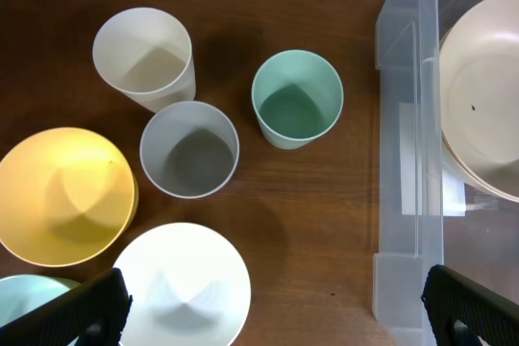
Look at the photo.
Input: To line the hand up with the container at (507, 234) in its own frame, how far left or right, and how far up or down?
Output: right by 25.1 cm / down by 13.6 cm
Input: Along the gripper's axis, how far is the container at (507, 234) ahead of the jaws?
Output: 20.5 cm
